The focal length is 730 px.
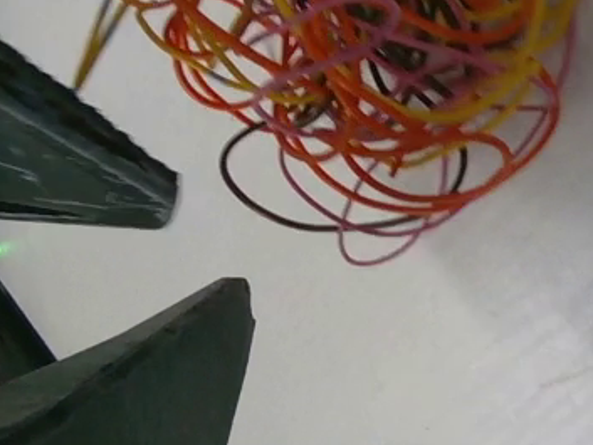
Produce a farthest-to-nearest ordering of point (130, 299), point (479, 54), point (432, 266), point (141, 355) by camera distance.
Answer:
point (130, 299), point (432, 266), point (479, 54), point (141, 355)

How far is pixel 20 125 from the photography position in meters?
0.109

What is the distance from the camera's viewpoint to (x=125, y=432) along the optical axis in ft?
0.329

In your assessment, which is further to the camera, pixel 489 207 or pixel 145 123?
pixel 145 123

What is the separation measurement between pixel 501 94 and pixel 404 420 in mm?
119

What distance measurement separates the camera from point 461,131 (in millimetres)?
151

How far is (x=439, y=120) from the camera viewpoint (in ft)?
0.470

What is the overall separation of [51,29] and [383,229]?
0.159 m

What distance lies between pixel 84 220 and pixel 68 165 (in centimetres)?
1.6

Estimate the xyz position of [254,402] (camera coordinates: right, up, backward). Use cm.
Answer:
(-1.4, -6.7, -28.3)

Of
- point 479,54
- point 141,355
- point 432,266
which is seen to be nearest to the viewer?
point 141,355

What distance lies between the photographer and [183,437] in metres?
0.119

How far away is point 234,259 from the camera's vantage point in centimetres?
25.3

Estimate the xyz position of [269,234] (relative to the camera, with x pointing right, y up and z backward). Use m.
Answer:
(-0.007, -0.003, -0.234)

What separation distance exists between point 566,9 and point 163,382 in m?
0.097

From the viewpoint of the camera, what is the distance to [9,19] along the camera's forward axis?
30.6 cm

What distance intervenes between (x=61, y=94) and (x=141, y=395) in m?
0.045

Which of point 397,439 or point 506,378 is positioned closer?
point 506,378

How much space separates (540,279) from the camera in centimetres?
16.2

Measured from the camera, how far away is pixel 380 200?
0.186 m

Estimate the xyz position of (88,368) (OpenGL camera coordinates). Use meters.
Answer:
(-0.026, -0.019, -0.103)

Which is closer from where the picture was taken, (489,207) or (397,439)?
(489,207)

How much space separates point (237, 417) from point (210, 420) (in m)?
0.171
